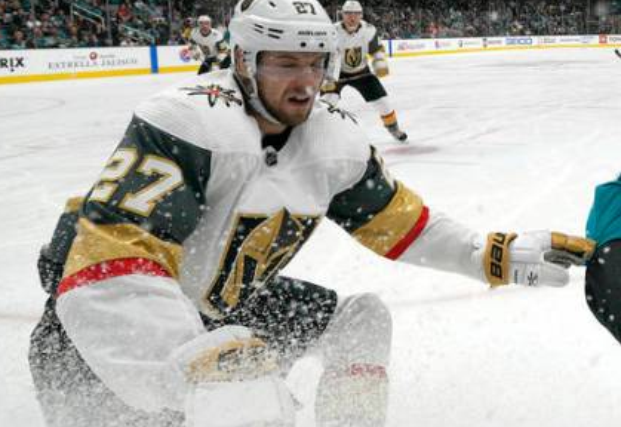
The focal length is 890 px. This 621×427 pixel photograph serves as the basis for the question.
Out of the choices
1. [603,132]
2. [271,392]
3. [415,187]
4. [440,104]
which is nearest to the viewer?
[271,392]

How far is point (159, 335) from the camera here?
1462 mm

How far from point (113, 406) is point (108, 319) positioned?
1.27 feet

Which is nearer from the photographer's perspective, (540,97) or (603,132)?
(603,132)

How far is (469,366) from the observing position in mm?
2690

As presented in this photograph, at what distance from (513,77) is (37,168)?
11.8m

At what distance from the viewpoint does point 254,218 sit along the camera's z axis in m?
1.81

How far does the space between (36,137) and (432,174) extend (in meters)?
4.29

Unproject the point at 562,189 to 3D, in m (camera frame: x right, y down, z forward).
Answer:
(1.61, -0.16, 5.56)

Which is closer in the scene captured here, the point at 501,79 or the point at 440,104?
the point at 440,104

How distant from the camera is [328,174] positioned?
1.91 metres

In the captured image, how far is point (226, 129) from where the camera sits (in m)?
1.72

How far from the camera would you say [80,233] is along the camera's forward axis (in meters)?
1.58

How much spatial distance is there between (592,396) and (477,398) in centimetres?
32

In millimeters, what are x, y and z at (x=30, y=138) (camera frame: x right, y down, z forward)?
(-2554, -688, 8808)

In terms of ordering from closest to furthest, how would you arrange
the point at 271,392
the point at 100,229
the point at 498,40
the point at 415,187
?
the point at 271,392, the point at 100,229, the point at 415,187, the point at 498,40

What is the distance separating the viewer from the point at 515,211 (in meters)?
4.98

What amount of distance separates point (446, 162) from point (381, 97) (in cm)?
176

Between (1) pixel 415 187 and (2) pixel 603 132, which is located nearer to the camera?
(1) pixel 415 187

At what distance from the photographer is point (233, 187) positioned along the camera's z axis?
1765 mm

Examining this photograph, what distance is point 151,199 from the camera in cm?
161

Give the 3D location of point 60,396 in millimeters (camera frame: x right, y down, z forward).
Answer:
(-482, 360, 1836)

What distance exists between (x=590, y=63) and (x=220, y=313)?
2189cm
